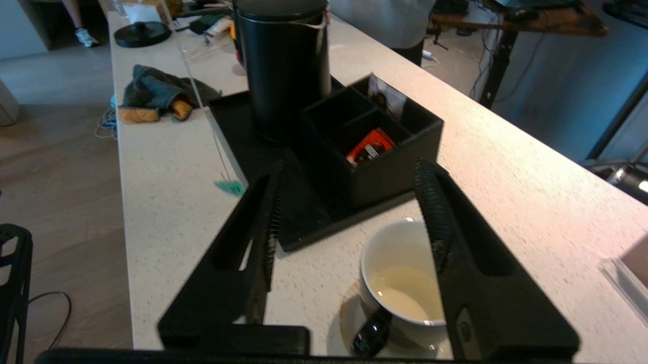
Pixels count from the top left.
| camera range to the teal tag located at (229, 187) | 45 cm |
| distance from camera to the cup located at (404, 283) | 31 cm |
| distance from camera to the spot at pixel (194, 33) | 87 cm |
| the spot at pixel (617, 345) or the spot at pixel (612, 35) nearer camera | The spot at pixel (617, 345) |
